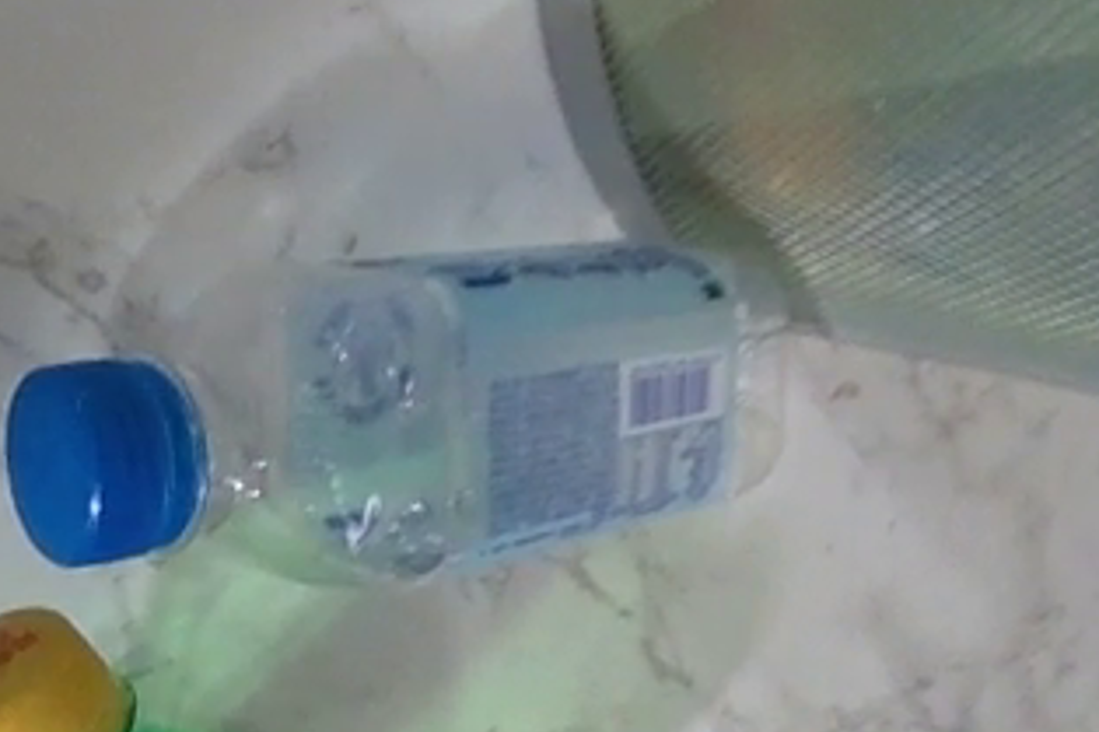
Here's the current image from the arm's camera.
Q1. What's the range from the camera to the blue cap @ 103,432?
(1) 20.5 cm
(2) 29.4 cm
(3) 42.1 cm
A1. (1) 20.5 cm

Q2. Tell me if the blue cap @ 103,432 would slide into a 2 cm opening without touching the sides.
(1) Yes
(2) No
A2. (2) No

